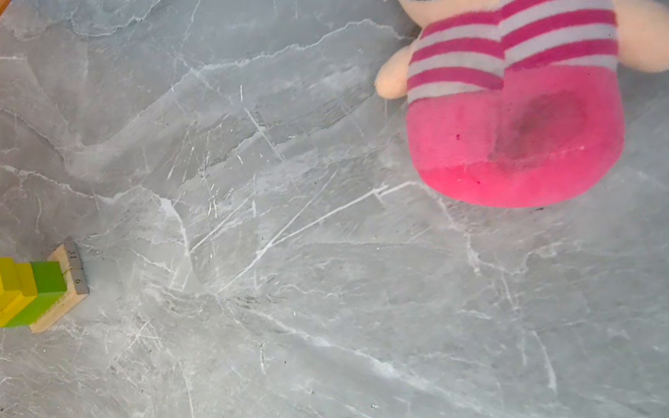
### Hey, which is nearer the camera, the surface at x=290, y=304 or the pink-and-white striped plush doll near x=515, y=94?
the pink-and-white striped plush doll near x=515, y=94

